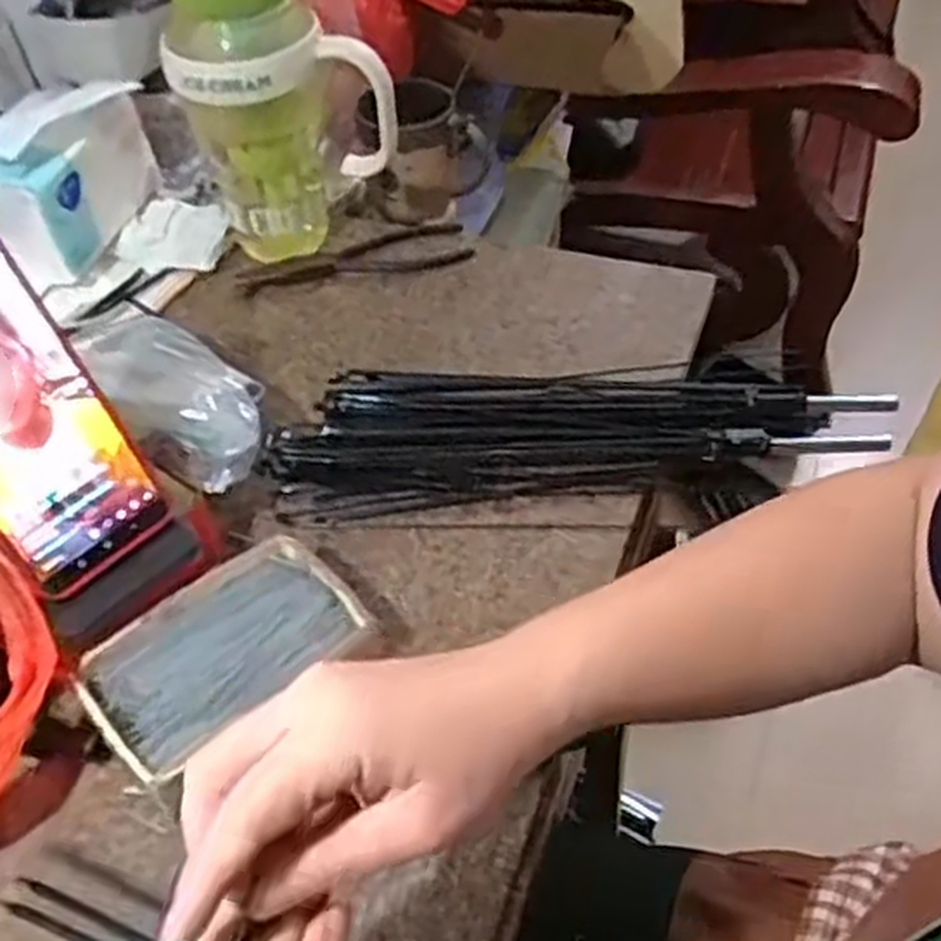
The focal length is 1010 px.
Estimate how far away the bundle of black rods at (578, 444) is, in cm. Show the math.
Opposite edges: (265, 444), (891, 444)
True size: about 38.0 cm
Size in the image = 891 - 265 = 626 px
Distance = focal length * true size / size in the image = 1010 * 38.0 / 626 = 61.3 cm
